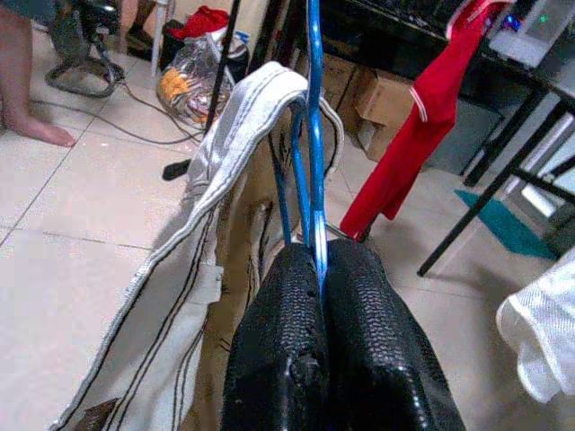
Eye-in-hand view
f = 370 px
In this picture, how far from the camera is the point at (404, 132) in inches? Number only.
35.4
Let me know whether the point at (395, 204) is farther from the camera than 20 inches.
Yep.
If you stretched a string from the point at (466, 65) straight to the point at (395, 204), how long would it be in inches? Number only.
17.4
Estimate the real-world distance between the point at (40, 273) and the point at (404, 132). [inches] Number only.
37.1
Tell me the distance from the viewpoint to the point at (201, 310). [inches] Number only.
5.5
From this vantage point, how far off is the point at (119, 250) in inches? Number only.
37.1
